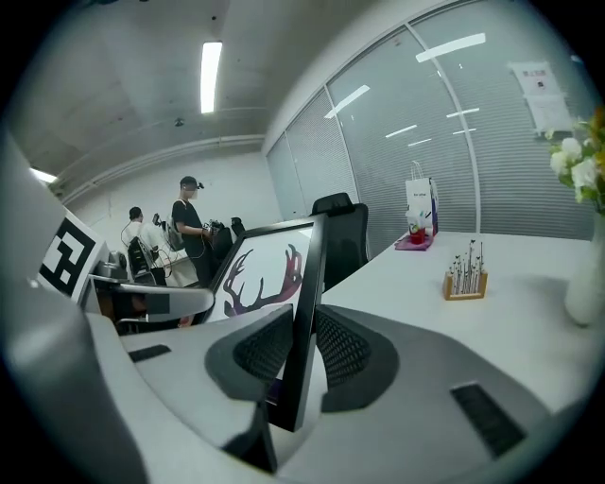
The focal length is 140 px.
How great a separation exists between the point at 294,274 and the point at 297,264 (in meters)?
0.01

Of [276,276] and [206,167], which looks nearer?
[276,276]

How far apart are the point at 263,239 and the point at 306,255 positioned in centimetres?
7.1

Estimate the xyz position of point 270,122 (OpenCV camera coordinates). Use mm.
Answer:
(-703, -2386, 2457)

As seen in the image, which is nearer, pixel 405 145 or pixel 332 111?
pixel 405 145

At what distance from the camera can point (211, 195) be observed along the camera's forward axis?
281.5 cm

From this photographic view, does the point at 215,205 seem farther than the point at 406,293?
Yes

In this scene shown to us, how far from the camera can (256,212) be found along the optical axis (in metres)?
3.30

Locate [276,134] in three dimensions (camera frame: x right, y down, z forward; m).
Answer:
(-0.559, -2.033, 2.451)

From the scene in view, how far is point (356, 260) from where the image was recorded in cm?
104.9

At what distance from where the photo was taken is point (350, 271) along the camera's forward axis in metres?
1.07

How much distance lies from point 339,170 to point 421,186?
1.21m

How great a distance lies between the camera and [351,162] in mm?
1408

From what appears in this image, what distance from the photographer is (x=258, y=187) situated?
10.705 feet

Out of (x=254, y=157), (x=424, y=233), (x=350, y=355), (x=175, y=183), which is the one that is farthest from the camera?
(x=254, y=157)

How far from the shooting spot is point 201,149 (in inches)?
91.45

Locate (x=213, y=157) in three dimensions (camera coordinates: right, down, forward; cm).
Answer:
(-212.3, -185.1, 272.6)

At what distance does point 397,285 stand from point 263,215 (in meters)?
3.34

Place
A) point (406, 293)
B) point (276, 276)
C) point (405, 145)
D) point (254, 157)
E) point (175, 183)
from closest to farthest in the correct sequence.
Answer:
point (276, 276), point (406, 293), point (405, 145), point (175, 183), point (254, 157)

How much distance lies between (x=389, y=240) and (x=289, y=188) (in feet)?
6.86

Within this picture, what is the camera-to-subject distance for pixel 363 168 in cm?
131.9

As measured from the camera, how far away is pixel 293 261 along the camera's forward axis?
141mm

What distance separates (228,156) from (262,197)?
129.6cm
